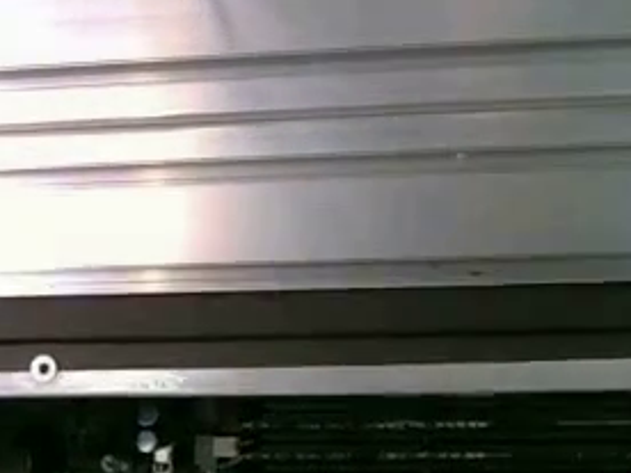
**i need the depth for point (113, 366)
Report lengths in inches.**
about 6.4 inches

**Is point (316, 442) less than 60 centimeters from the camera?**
yep

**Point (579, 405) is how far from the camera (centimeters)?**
about 28.4 centimeters

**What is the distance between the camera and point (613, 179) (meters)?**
about 0.319 meters

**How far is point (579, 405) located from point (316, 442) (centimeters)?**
about 8.6 centimeters

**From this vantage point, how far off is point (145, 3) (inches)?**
about 13.8 inches

